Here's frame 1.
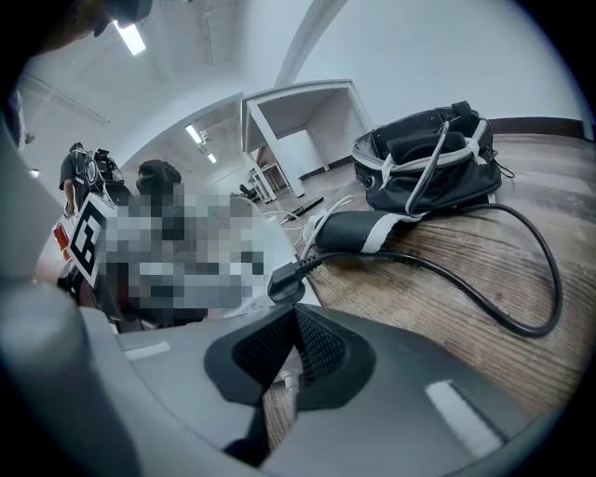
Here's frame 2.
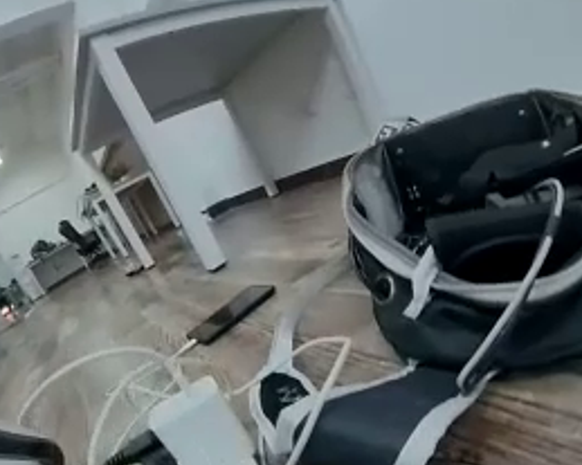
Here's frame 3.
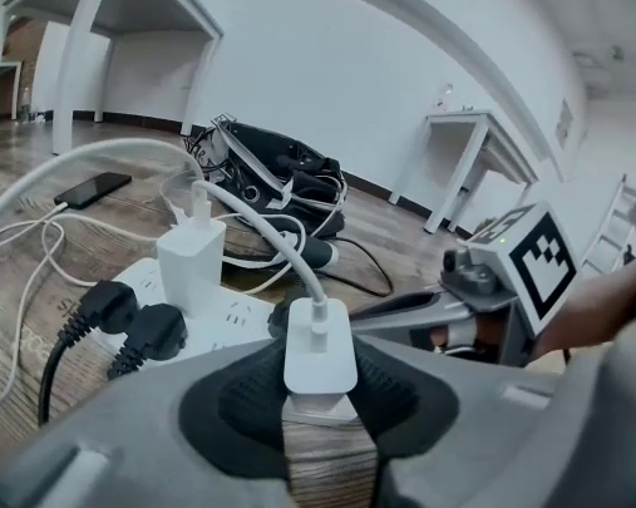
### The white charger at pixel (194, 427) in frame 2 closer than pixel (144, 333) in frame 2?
yes

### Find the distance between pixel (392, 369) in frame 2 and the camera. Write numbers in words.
one foot

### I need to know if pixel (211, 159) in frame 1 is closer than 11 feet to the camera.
no

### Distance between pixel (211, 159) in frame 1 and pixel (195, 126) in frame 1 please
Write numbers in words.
six feet

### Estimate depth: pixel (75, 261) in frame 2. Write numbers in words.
sixteen feet

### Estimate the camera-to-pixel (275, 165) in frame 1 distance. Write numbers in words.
twelve feet

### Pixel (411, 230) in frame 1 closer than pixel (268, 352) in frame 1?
no

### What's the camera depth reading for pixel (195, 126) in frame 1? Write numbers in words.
nine feet

